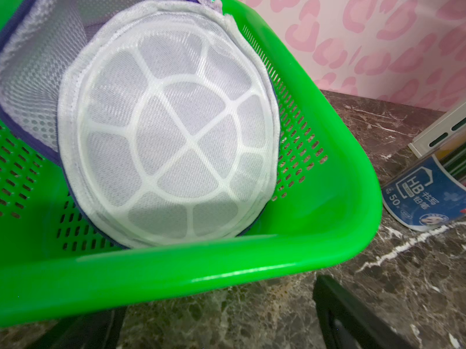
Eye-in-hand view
Operator: Could you tell me the side and height adjustment to line the gripper up with the green basket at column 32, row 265?
Robot: Left 6.3 centimetres; up 3.3 centimetres.
